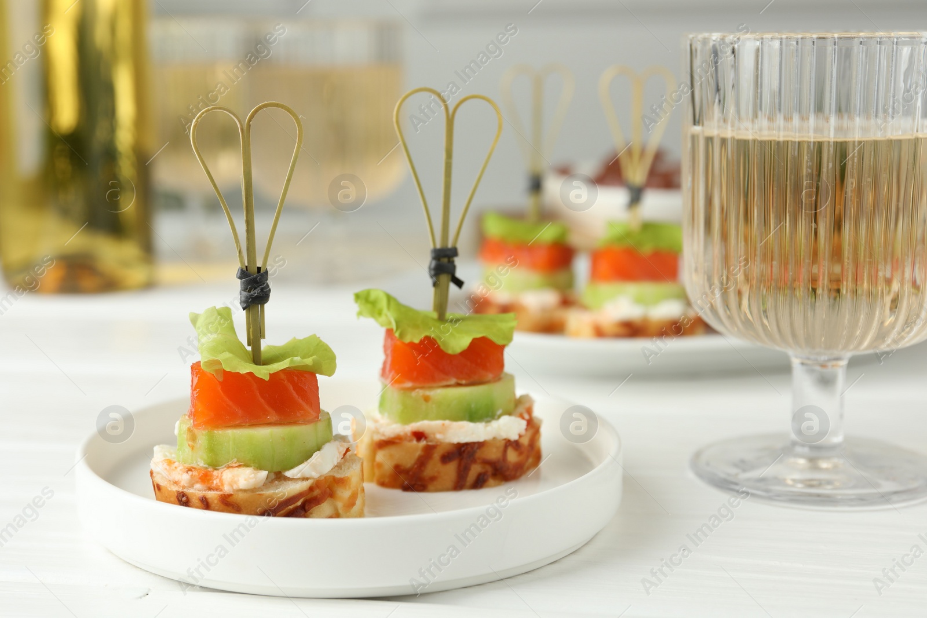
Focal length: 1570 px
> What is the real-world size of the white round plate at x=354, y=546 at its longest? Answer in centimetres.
Approximately 14.1 cm
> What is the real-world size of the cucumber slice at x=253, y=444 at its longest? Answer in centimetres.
Approximately 4.4 cm
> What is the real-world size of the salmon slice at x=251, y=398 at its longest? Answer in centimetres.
Approximately 3.6 cm
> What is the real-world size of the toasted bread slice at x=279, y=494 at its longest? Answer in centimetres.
Approximately 5.8 cm
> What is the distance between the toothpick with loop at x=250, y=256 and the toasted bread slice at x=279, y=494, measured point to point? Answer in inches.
Approximately 2.7 in
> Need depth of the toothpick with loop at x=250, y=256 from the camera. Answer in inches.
Approximately 17.8 in
